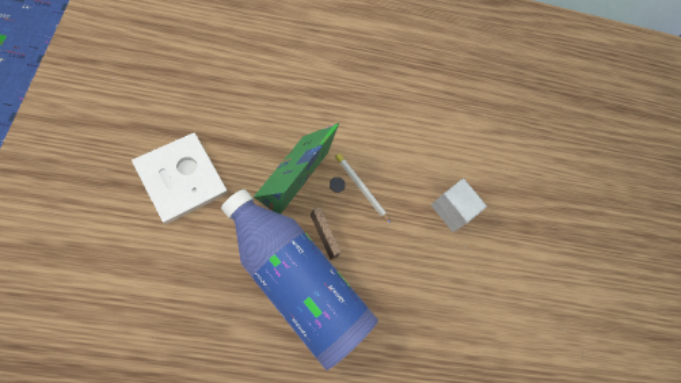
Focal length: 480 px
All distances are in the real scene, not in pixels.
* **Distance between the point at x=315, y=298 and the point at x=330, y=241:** 75 mm
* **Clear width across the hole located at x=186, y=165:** 21 mm
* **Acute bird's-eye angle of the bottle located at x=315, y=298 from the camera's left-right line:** 48 degrees
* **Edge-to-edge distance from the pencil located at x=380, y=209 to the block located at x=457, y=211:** 55 mm
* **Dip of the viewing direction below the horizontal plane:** 69 degrees
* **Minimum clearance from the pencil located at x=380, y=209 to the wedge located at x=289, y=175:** 9 mm
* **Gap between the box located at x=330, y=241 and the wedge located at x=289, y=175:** 26 mm
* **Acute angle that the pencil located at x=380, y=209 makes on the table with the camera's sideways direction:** 52 degrees
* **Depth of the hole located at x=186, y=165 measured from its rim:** 10 mm
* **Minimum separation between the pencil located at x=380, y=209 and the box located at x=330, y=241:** 55 mm
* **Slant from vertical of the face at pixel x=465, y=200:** 90 degrees
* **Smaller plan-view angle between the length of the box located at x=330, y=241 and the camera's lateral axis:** 65 degrees
